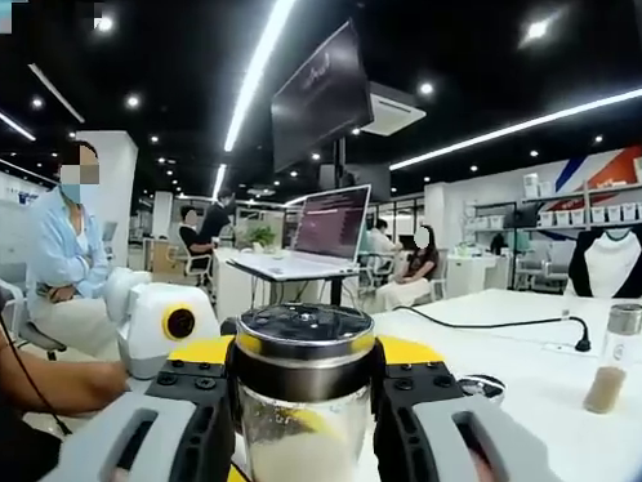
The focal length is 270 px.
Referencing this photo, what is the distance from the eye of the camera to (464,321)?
40.4cm

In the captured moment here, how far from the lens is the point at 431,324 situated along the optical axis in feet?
1.330

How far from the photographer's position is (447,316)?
0.434 meters

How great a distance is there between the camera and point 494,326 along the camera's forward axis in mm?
362
